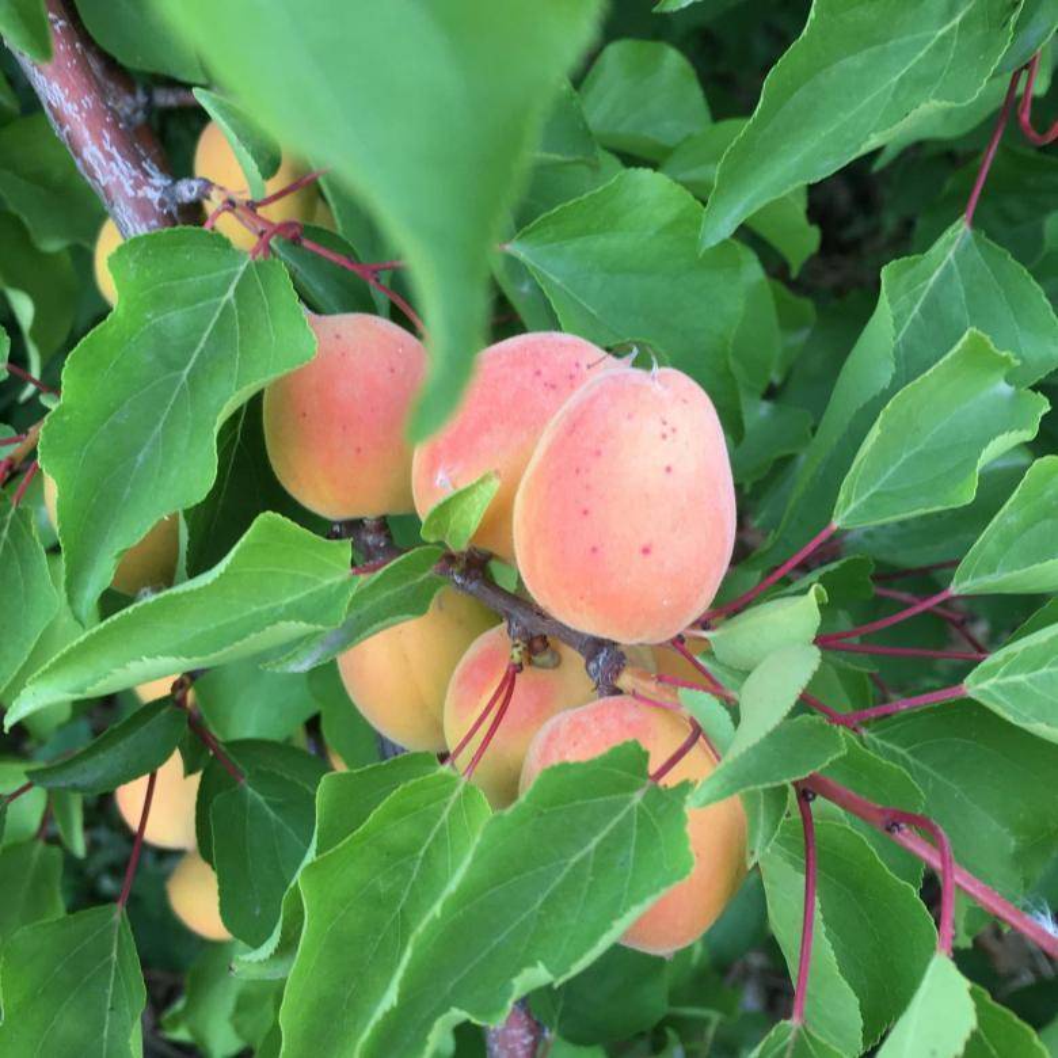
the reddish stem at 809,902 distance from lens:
15 inches
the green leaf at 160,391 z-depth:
16 inches
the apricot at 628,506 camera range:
15 inches
